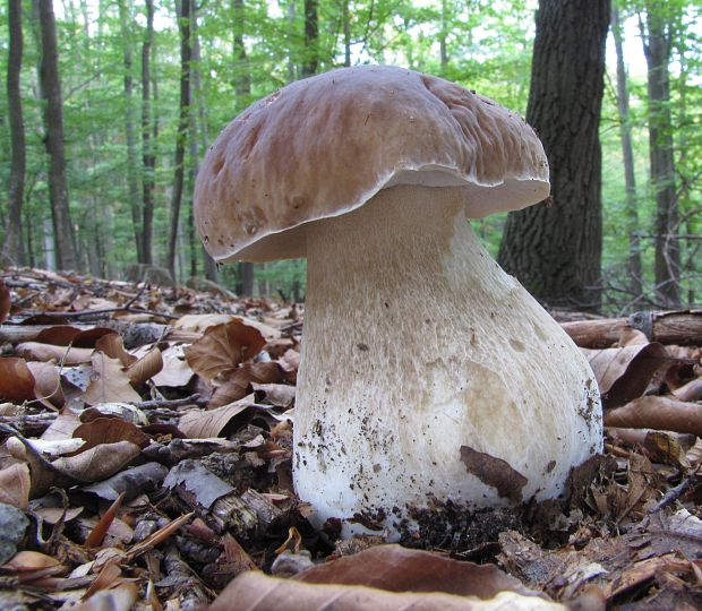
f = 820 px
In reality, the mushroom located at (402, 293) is ten centimetres wide.
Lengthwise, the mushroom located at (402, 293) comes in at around sixteen centimetres.
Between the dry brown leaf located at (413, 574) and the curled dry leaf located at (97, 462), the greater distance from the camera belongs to the curled dry leaf.
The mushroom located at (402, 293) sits thirty centimetres from the camera.
